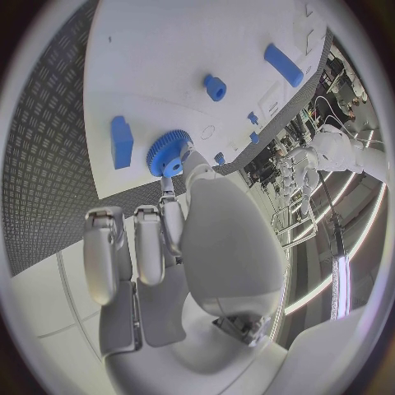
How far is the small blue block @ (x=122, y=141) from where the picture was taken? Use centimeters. 6cm.
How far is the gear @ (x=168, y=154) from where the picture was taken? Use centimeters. 12cm.
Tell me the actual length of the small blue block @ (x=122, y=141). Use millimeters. 33mm.
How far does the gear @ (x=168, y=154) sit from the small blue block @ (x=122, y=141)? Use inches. 3in.
